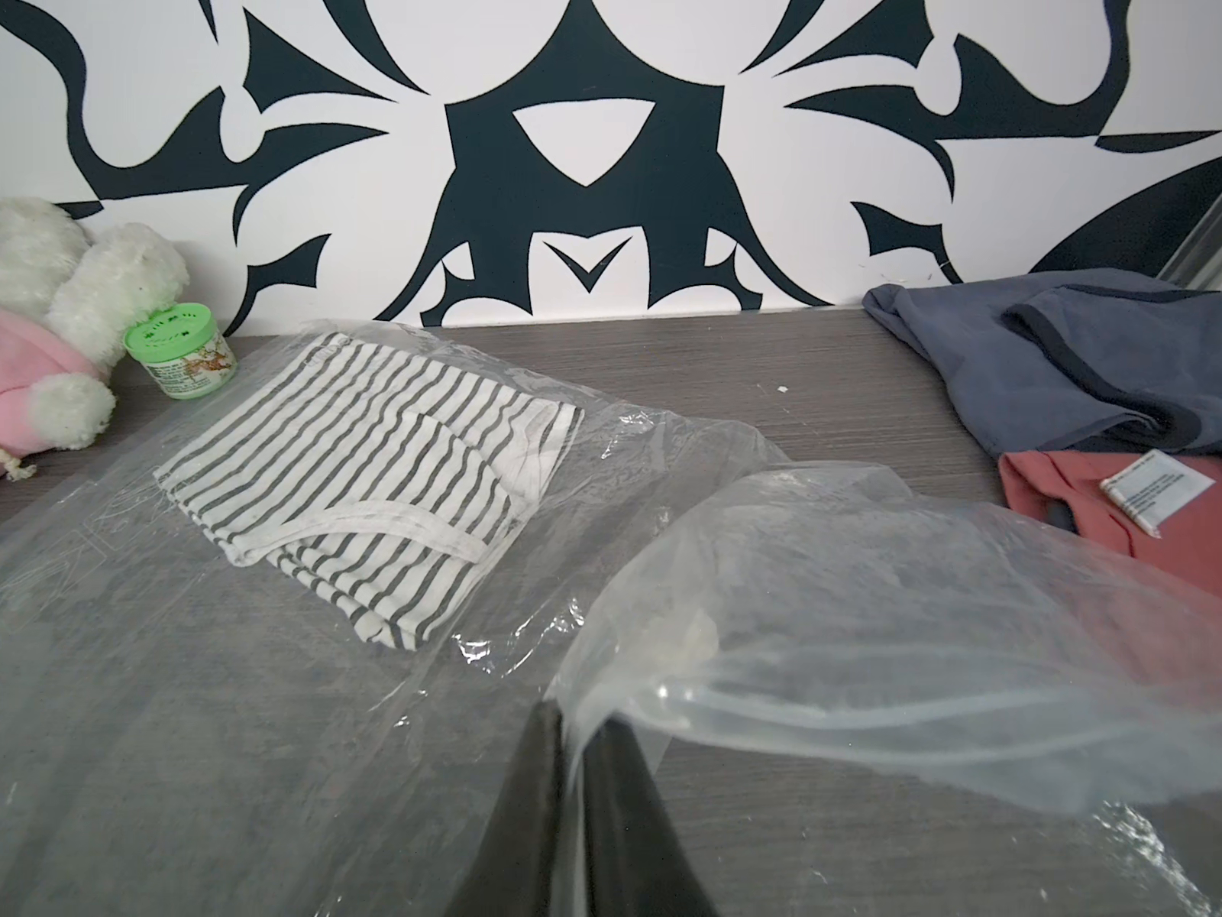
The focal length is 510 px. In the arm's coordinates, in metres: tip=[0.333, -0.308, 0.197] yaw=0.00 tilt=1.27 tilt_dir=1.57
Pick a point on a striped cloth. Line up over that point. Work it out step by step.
Striped cloth: at (372, 475)
Going straight down, the gripper lands at: (563, 734)
Error right in the picture ≈ -0.141 m
Error up in the picture ≈ 0.223 m
Picture right, in the arm's axes = (cos(yaw), sin(yaw)) = (cos(0.00), sin(0.00)) = (1.000, 0.000)
Picture up, in the arm's axes = (-sin(yaw), cos(yaw)) = (0.000, 1.000)
Move = error right · picture right + error up · picture up = -0.141 · (1.000, 0.000) + 0.223 · (0.000, 1.000) = (-0.141, 0.223) m
Goal = tip + move = (0.333, -0.308) + (-0.141, 0.223) = (0.192, -0.085) m
Distance to move = √((-0.141)² + 0.223²) = 0.264 m
Already lined up (within 0.02 m)? 0.264 ≥ 0.02, so no
